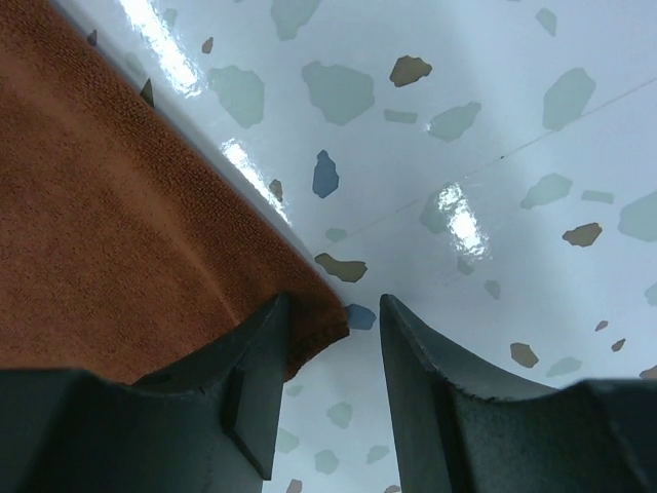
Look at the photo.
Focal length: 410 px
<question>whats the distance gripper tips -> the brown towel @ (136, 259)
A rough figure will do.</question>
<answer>Roughly 8 centimeters</answer>
